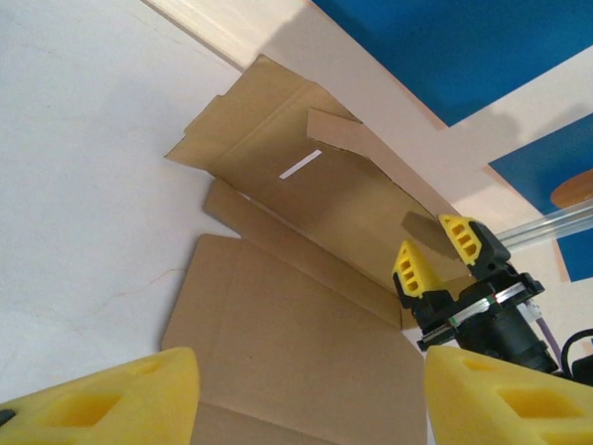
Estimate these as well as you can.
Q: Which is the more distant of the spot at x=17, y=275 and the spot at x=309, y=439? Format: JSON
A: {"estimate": "spot at x=309, y=439"}
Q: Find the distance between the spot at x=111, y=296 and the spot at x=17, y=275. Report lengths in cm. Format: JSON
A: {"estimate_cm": 6.3}
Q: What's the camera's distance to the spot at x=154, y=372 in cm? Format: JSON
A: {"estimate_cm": 7.8}
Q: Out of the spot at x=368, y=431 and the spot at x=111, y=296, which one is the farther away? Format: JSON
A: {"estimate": "spot at x=368, y=431"}
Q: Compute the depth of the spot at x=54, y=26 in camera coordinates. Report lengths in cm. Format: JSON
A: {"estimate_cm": 35.6}
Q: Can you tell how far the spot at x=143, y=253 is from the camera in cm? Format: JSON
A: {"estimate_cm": 33.2}
